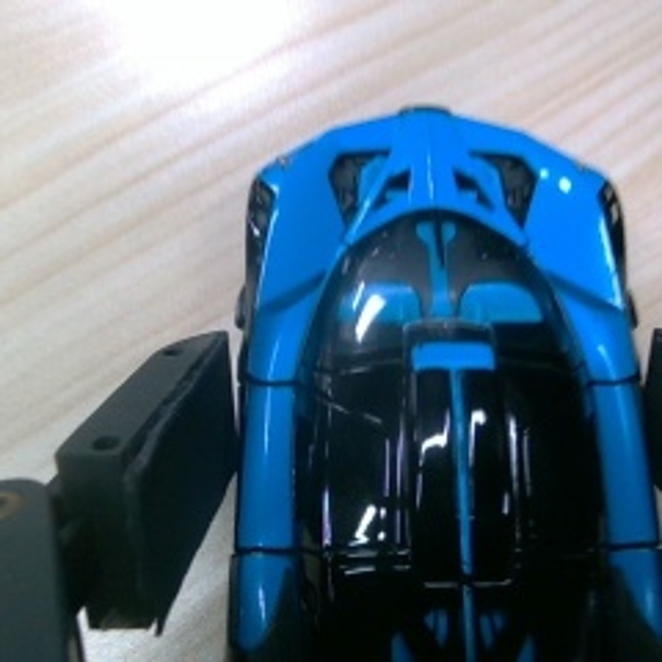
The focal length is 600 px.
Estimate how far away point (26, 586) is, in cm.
4.9
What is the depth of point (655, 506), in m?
0.080
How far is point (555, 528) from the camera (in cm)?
7.3
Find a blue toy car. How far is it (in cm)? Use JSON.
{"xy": [448, 536], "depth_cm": 7.0}
